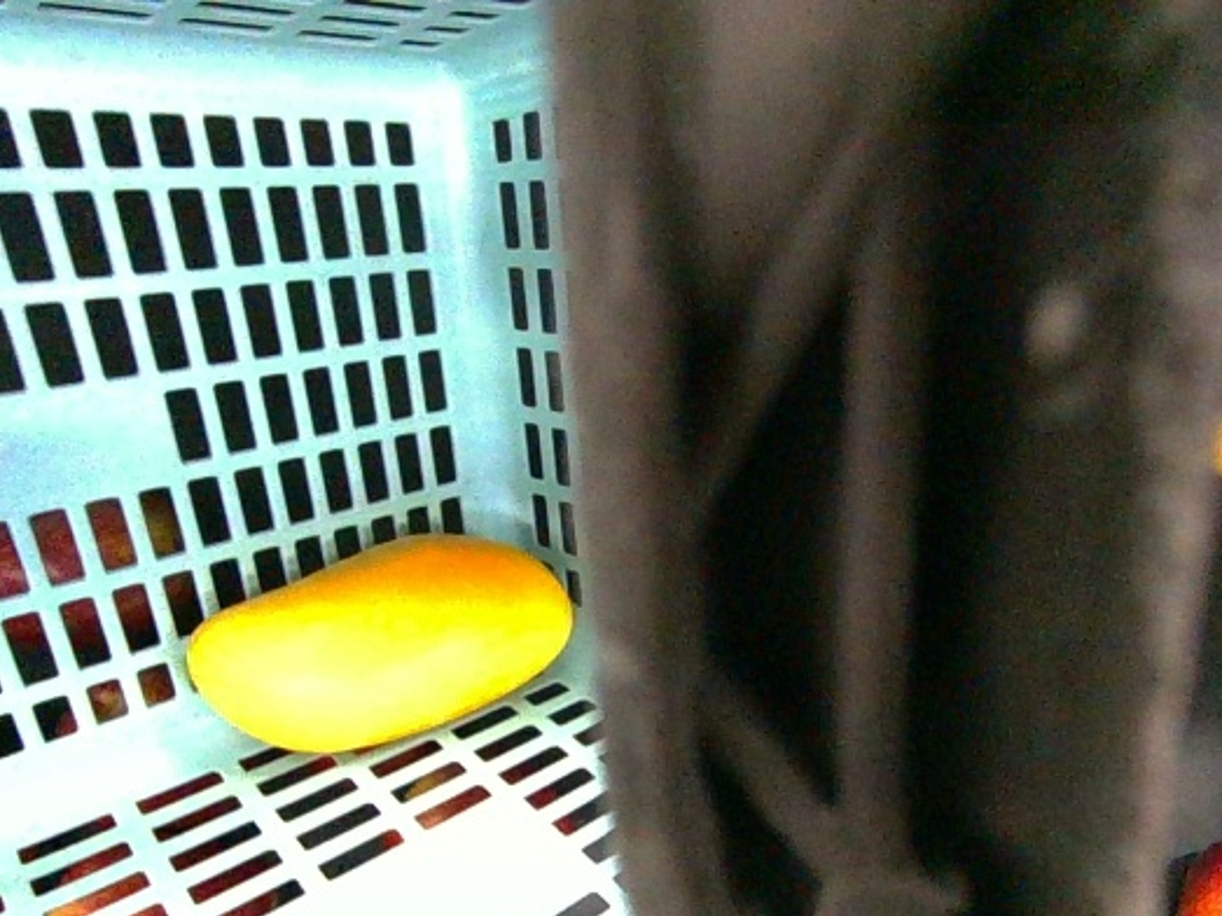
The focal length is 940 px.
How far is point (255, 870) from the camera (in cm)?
24.6
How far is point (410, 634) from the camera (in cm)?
28.0
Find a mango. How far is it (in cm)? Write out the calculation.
Pixel: (412, 632)
Endpoints: (220, 714), (551, 575)
Span in the image = √((551 - 220)² + (714 - 575)²) = 359 px
True span ≈ 10.6 cm
Distance = focal length · true span / span in the image = 940 · 10.6 / 359 = 27.8 cm
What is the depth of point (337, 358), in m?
0.293
